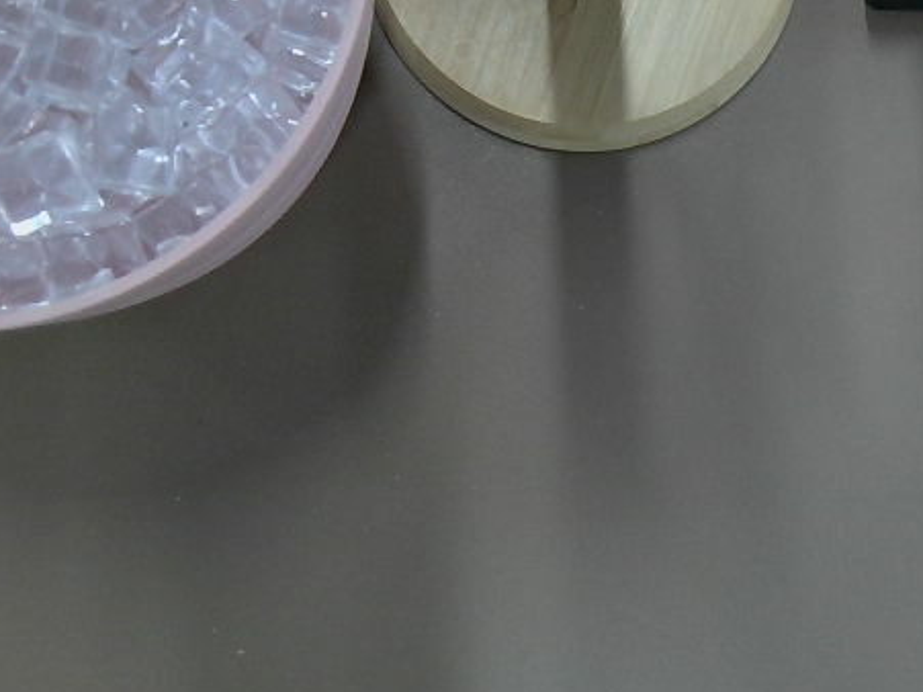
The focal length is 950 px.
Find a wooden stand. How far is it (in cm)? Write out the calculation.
Pixel: (596, 33)
Endpoints: (383, 25), (782, 25)
Size in pixels = 782 - 383 = 399 px
Real size ~ 13.6 cm
Distance from the camera = focal length * real size / size in pixels = 950 * 13.6 / 399 = 32.4 cm
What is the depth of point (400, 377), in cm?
31.9
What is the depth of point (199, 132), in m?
0.25
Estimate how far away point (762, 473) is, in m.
0.32
